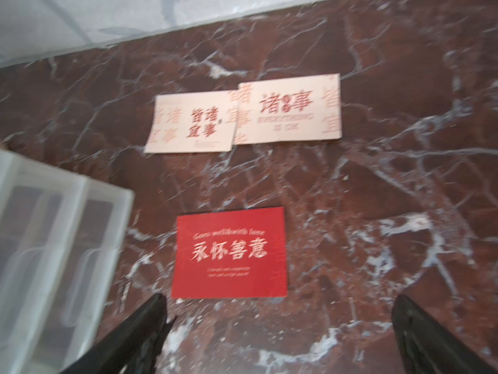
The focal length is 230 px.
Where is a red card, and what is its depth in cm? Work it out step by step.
Position in the image: (232, 253)
Edges: (176, 254), (285, 251)
Size in the image = √((285 − 176)² + (254 − 251)²) = 109 px
Physical size ≈ 14.2 cm
Distance = focal length × physical size / size in the image = 230 × 14.2 / 109 = 30.0 cm
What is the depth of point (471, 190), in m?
0.241
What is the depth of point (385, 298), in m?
0.230
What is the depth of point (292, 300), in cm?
24.8
